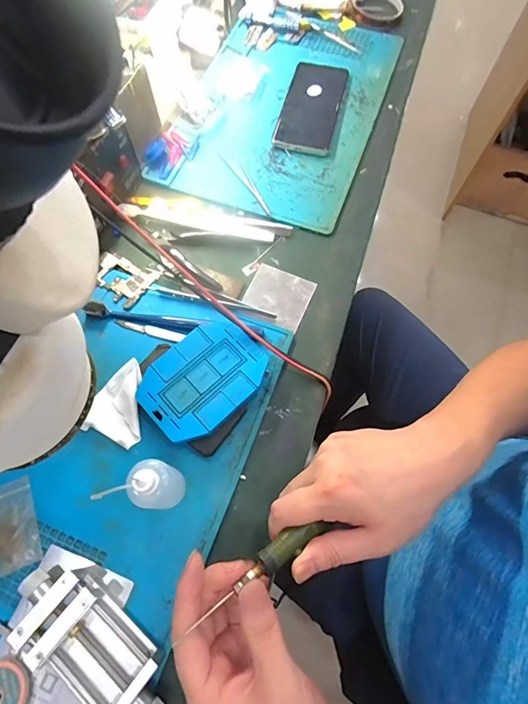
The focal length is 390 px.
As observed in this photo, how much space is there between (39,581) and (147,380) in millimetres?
177

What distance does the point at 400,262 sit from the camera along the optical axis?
1.34 m

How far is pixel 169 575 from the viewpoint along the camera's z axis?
1.074ft

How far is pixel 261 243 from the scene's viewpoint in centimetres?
45.2

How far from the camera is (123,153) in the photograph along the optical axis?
1.433 feet

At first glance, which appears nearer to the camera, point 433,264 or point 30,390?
point 30,390

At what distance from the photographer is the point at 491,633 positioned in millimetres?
263

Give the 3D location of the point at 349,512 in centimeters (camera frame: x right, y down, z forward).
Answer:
(5.6, 10.6, 26.2)

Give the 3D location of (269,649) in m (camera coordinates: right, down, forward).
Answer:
(0.003, 0.178, 0.237)

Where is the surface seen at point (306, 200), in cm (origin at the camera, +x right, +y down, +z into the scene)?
(5.1, -18.2, 47.3)

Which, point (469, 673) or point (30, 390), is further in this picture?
point (469, 673)

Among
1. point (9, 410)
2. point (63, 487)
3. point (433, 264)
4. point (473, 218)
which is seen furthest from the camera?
point (473, 218)

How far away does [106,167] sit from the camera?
0.42 metres

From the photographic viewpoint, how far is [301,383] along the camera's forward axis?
39.6cm

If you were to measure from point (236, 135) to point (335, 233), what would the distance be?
19.8 centimetres

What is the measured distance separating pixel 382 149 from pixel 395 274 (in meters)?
0.93

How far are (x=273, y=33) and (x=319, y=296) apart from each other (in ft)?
1.46

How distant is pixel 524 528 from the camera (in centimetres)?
27.6

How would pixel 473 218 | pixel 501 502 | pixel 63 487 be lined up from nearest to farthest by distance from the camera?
pixel 501 502 < pixel 63 487 < pixel 473 218

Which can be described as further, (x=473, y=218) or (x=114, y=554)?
(x=473, y=218)

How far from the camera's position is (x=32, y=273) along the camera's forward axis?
4.52 inches

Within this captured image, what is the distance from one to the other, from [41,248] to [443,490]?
0.27 metres

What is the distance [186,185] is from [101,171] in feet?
0.35
